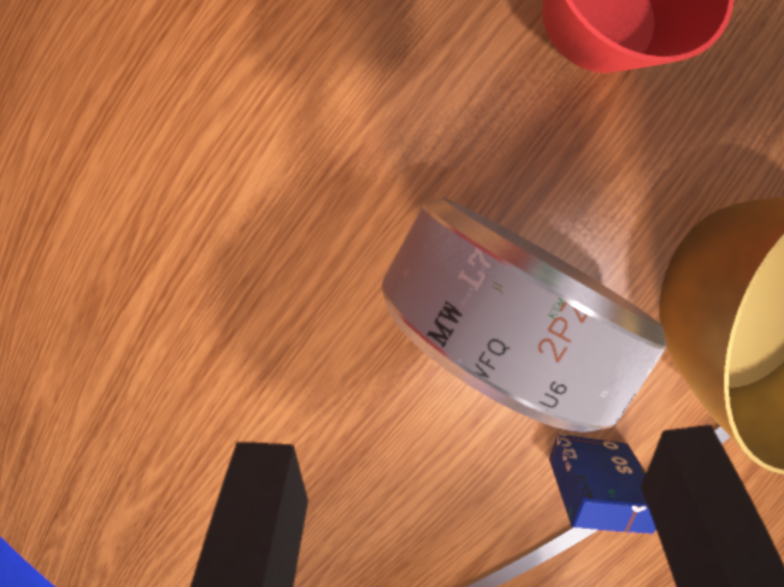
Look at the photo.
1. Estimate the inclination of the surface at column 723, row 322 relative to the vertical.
approx. 0 degrees
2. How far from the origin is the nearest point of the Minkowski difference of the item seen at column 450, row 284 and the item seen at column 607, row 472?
approx. 3 cm
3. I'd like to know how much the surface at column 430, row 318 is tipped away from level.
approx. 42 degrees
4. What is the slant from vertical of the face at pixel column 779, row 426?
approx. 4 degrees
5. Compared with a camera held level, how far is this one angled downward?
approx. 76 degrees
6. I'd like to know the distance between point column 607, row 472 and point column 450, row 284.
approx. 11 cm
